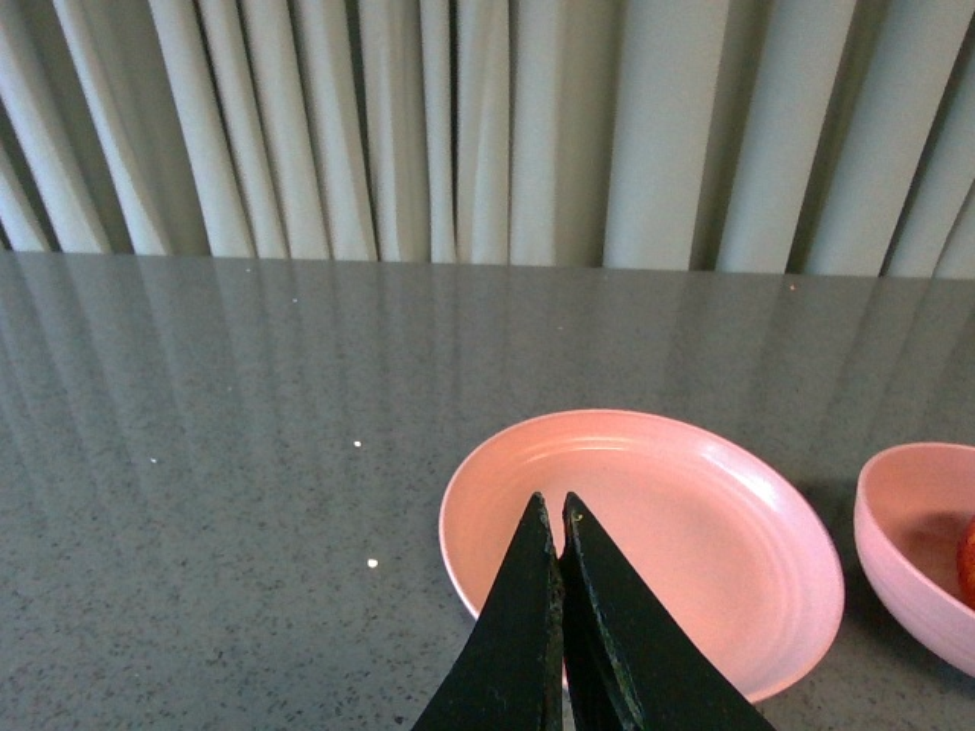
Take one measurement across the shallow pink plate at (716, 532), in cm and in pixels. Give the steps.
Real span ~ 19.1 cm
Opposite edges: (451, 479), (841, 599)
Span in pixels = sqrt((841 - 451)**2 + (599 - 479)**2) = 408 px
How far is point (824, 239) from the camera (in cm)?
66.1
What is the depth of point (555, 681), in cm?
6.3
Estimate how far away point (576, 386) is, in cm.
46.9
